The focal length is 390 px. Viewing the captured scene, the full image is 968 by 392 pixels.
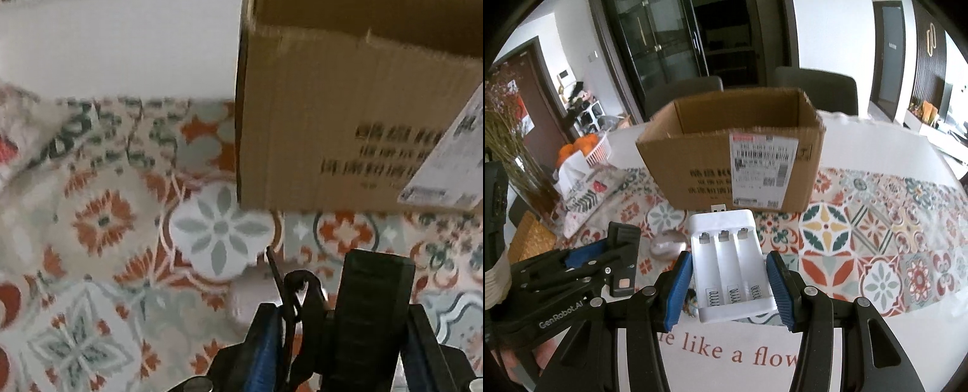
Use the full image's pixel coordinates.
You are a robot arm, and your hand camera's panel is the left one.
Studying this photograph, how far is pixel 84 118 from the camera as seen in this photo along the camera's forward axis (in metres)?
0.363

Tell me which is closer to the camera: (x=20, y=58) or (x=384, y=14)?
(x=384, y=14)

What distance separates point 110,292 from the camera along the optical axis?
0.841 feet

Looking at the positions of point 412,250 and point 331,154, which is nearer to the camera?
point 331,154

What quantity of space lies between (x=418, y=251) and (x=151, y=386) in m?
0.215

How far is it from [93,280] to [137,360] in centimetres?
6.6

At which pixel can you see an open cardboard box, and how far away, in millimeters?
(396, 102), 200 millimeters

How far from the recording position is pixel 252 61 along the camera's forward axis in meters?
0.187

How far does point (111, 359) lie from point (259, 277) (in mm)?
112

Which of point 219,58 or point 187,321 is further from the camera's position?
point 219,58

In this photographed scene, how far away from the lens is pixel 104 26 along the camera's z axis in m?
0.478

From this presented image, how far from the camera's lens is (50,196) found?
307 millimetres

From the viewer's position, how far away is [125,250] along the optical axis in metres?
0.275

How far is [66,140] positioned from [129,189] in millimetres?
98

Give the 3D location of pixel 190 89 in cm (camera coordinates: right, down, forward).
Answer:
(-5.5, -10.7, 38.7)

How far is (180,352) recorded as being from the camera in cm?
23.3

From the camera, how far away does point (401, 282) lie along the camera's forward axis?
3.94 inches

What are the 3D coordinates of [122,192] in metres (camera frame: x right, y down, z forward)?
(-0.097, -0.003, 0.308)
